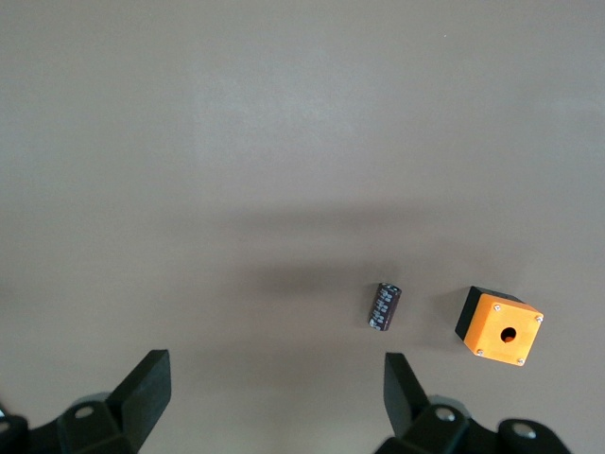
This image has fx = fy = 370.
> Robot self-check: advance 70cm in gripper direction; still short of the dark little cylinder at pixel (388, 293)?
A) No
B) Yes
A
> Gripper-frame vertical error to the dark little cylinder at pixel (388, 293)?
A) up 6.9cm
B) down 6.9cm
B
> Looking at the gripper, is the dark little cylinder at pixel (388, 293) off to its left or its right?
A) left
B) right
B
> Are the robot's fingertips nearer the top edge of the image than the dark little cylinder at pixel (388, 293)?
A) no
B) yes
A
